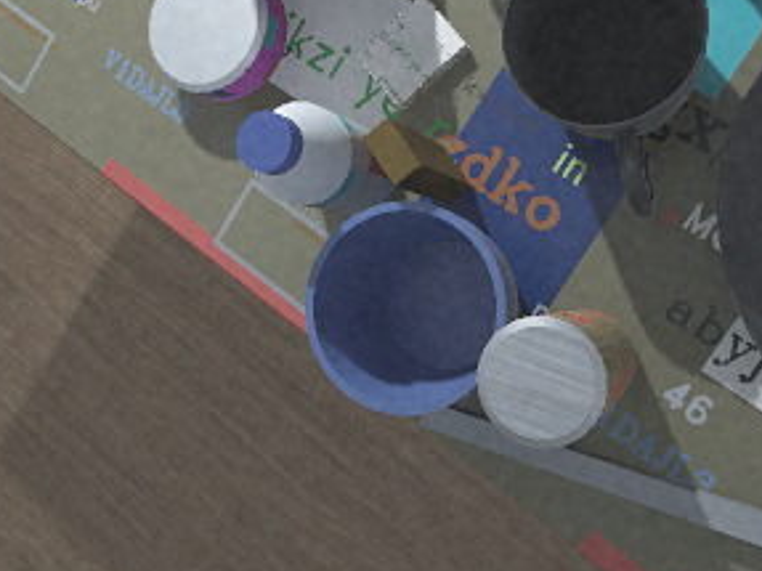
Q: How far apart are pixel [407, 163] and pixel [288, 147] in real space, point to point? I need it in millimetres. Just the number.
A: 58
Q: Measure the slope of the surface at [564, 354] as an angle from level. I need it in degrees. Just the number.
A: 1
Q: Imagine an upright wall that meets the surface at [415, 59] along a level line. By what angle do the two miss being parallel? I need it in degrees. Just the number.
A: 90
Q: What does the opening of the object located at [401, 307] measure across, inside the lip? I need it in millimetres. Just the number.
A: 96
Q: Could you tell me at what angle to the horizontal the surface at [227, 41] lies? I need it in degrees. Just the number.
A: 0
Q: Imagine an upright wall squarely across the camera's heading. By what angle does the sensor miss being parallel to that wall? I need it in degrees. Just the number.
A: 69
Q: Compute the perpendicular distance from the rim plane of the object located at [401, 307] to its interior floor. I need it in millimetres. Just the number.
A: 75
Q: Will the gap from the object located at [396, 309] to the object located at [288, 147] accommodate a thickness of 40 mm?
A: No.
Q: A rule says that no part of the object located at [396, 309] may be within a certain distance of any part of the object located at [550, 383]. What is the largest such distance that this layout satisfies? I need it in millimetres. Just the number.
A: 4
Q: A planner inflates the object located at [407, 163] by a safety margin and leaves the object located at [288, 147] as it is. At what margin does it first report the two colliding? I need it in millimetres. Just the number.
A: 15
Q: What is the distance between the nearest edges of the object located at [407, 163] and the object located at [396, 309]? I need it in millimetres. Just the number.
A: 6
